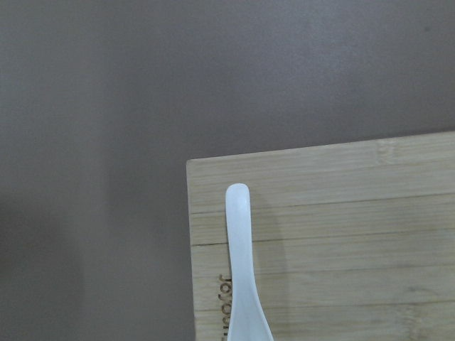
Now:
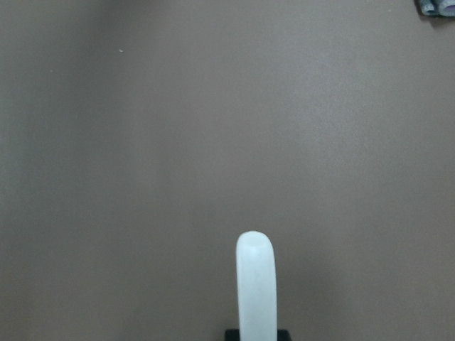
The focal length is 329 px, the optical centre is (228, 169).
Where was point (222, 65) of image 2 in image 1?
out of view
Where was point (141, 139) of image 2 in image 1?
out of view
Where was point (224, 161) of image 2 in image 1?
out of view
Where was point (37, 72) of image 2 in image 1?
out of view
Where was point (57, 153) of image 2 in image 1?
out of view
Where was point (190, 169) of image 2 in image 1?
out of view
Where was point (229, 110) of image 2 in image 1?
out of view
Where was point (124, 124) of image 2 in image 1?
out of view
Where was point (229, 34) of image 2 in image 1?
out of view
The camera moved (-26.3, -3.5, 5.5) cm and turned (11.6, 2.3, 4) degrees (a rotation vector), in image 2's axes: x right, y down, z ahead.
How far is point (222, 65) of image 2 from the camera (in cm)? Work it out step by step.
In image 1: out of view, so can't triangulate
Depth ≈ 30.0 cm
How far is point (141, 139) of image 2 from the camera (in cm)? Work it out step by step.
In image 1: out of view, so can't triangulate
Depth ≈ 28.5 cm
